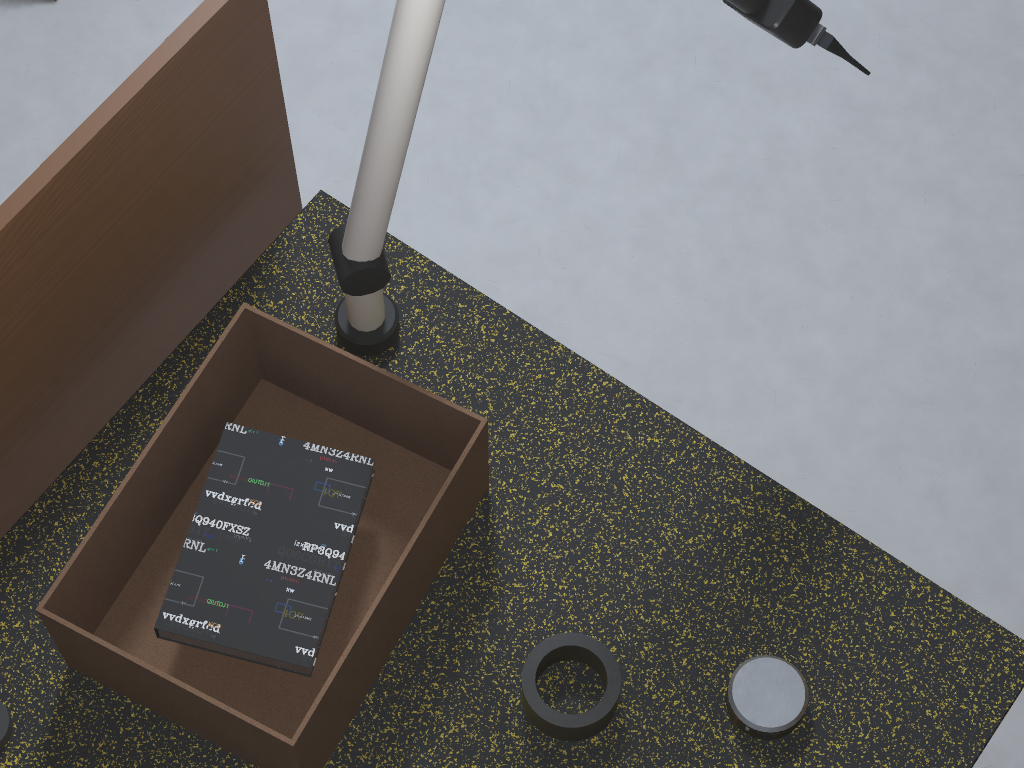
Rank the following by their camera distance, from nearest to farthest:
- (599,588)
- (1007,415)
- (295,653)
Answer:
1. (295,653)
2. (599,588)
3. (1007,415)

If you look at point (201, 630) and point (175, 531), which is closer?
point (201, 630)

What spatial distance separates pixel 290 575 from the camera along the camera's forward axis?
2.12m

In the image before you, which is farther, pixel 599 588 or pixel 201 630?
pixel 599 588

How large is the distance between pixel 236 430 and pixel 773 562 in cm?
60.7

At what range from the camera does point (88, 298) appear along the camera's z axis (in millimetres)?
2217

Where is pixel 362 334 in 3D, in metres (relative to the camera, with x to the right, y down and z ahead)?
(-0.172, -0.057, 2.324)

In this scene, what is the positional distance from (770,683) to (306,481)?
1.763ft

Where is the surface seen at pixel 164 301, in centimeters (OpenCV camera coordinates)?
(-40.9, -9.7, 237.9)

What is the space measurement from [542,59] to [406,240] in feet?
1.34

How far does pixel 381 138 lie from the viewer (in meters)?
2.00

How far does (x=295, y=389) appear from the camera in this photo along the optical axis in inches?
90.95

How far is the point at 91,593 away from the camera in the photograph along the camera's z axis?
7.003ft

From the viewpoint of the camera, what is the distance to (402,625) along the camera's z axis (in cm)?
217.9

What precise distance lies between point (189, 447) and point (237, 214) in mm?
339

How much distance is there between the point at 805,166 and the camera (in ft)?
10.62

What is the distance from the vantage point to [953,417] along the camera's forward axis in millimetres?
3033

